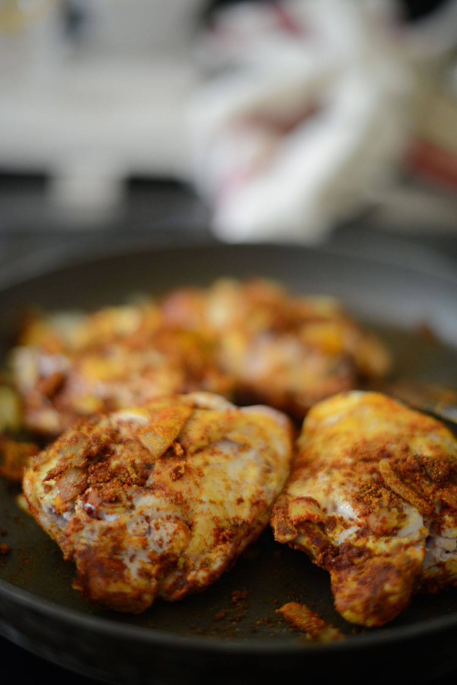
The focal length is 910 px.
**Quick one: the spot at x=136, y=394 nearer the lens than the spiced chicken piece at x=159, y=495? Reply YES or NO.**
NO.

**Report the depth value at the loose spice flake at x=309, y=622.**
The camera is 0.341 meters from the loose spice flake at x=309, y=622.

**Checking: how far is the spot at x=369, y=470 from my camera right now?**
Approximately 0.357 meters.

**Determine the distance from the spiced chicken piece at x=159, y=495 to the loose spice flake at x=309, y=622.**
I'd say 0.074 meters.

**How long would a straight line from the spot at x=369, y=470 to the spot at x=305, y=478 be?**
Approximately 0.026 meters.

